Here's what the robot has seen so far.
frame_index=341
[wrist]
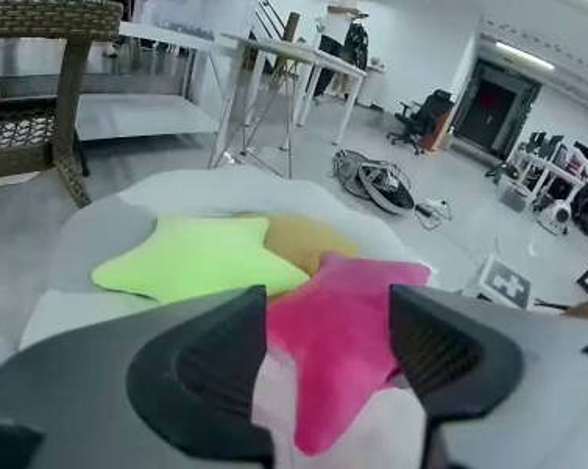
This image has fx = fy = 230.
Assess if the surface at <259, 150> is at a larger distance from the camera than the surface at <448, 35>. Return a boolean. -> False
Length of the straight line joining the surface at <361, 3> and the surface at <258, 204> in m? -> That's roughly 5.43 m.
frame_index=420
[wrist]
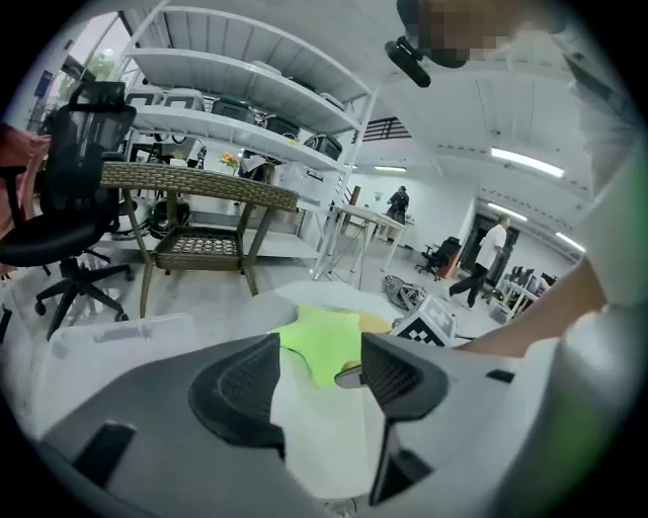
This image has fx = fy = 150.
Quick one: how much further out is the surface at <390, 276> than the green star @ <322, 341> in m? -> Roughly 1.50 m farther from the camera.
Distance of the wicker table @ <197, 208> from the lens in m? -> 1.27 m or so.
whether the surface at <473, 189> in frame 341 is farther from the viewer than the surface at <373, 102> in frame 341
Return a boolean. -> False
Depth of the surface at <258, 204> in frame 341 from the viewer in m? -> Roughly 0.71 m from the viewpoint.
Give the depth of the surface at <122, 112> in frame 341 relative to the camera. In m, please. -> Looks like 1.04 m.
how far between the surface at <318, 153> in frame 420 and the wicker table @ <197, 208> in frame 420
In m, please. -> That's roughly 1.30 m.
